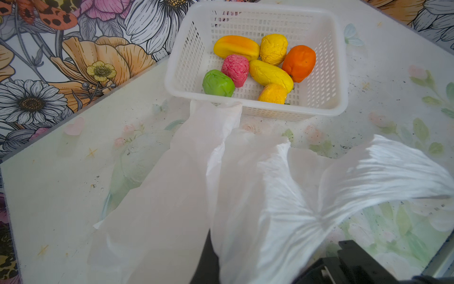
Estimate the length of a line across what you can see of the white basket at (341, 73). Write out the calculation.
Real size ≈ 35.8 cm
Edges: (172, 50), (346, 69)
Size in pixels = √((346 − 172)² + (69 − 50)²) = 175 px
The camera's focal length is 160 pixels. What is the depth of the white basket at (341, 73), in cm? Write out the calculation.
Depth = focal length × real size ÷ size in pixels = 160 × 35.8 ÷ 175 = 32.7 cm
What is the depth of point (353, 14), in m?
0.502
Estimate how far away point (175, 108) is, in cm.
42.8
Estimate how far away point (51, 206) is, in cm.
36.0
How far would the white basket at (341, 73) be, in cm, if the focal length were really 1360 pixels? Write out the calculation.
Depth = focal length × real size ÷ size in pixels = 1360 × 35.8 ÷ 175 = 278.2 cm
